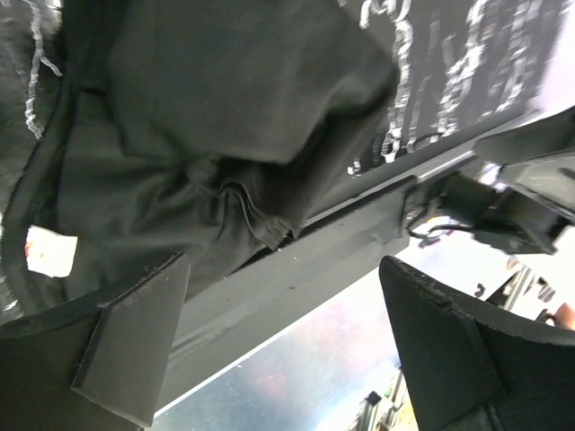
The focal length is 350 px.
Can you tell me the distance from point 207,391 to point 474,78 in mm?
488

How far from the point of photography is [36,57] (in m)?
0.171

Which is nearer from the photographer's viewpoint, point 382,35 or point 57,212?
point 57,212

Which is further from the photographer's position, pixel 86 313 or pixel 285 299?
pixel 285 299

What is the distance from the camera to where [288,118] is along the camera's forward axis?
210mm

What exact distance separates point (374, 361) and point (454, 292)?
2.028ft

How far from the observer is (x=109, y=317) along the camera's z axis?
0.084 meters

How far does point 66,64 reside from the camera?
7.06 inches

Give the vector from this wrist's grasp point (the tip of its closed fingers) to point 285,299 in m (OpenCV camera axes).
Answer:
(-0.002, 0.070, 0.240)

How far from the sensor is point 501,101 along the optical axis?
0.512 m

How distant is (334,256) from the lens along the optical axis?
1.354 ft

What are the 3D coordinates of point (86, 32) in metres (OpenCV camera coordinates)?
(-0.103, -0.095, 0.176)

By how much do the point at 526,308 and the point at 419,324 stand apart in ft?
5.170

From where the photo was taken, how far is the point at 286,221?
21.6 centimetres

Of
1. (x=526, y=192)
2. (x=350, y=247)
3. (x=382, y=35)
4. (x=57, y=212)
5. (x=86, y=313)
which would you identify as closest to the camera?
(x=86, y=313)

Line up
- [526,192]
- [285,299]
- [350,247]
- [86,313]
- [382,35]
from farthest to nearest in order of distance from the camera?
[350,247], [285,299], [382,35], [526,192], [86,313]

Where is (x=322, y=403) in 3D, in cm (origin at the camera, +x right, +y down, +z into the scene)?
(5.7, 31.6, 59.3)

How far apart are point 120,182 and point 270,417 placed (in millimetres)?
428

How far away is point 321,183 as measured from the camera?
235 mm

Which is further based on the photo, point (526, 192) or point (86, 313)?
point (526, 192)

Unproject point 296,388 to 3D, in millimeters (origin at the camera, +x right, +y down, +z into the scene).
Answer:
(12, 247, 507)

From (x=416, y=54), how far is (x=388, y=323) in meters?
0.448

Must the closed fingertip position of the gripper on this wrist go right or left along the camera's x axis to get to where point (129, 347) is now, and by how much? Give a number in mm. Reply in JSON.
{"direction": "left", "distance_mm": 42}

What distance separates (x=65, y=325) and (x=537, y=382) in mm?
89

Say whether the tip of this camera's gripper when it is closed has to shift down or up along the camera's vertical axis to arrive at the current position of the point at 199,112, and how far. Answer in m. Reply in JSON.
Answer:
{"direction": "up", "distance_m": 0.070}

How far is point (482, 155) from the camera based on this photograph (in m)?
0.300

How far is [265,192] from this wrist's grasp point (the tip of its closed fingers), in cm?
7.7
